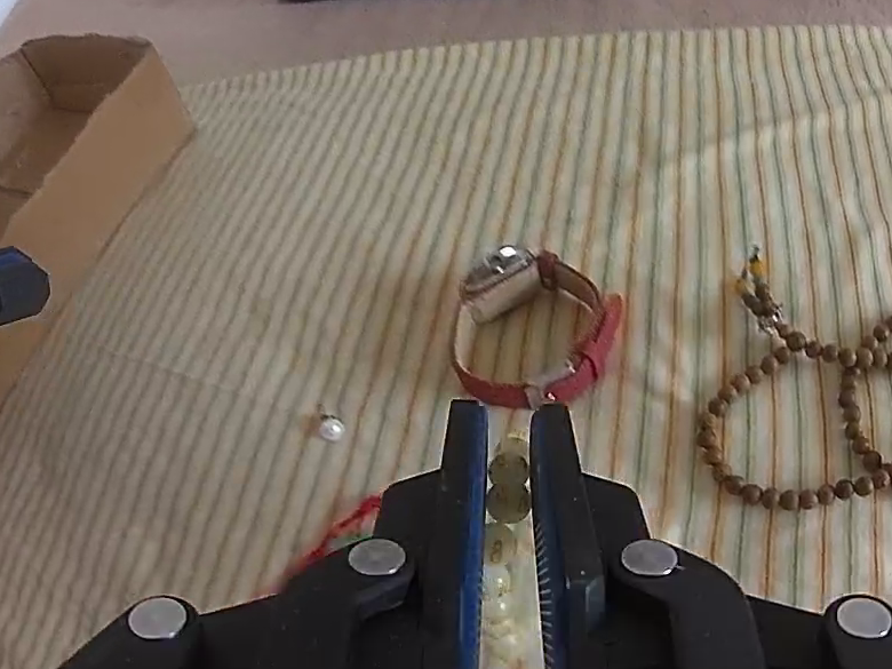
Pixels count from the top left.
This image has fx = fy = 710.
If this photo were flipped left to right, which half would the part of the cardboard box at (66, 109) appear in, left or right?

right

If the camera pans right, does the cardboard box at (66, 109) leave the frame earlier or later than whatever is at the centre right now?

earlier

